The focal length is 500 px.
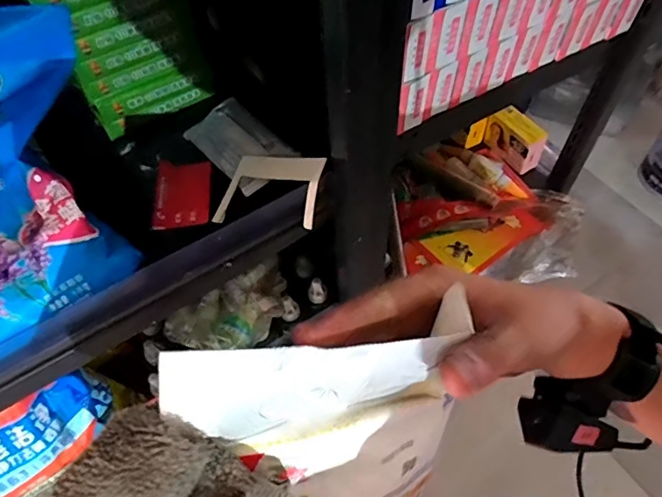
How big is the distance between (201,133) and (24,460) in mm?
406

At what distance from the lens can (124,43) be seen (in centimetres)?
49.4

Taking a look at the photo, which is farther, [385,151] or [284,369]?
[385,151]

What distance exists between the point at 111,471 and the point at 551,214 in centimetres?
72.4

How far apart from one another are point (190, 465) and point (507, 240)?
663 millimetres

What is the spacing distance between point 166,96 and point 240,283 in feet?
0.79

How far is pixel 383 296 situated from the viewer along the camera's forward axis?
0.755 ft

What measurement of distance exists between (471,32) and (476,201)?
351 mm

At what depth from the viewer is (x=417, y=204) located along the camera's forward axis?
0.77 metres

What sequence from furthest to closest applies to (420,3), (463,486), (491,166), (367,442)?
(463,486) → (491,166) → (420,3) → (367,442)

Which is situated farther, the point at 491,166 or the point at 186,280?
the point at 491,166

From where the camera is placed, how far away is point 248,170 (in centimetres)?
49.8

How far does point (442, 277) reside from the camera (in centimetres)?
25.6

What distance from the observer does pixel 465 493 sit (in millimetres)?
1412

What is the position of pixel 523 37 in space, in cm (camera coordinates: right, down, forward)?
(19.0, -20.8, 49.3)

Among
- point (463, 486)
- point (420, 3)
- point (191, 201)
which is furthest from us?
point (463, 486)

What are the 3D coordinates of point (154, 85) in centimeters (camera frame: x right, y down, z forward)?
(-19.0, -17.5, 53.9)

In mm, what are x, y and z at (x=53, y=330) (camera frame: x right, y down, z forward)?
(-227, 67, 409)

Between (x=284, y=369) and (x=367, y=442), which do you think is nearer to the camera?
(x=284, y=369)

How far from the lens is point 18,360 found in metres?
0.40

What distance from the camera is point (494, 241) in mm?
754

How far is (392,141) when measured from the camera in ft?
1.55

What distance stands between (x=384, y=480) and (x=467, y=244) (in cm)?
52.4
